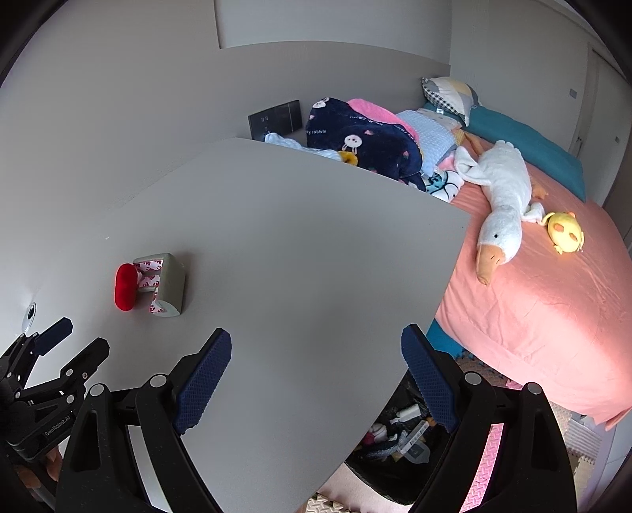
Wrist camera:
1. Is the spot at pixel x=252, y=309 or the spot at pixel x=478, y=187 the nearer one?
spot at pixel x=252, y=309
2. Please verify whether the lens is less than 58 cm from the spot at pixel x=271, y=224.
Yep
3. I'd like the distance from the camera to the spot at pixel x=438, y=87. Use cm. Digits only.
113.9
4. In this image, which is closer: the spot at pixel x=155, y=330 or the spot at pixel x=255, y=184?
spot at pixel x=155, y=330
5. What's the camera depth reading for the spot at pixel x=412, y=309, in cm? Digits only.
19.7
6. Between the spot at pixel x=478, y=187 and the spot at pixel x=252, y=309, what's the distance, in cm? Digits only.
99.8
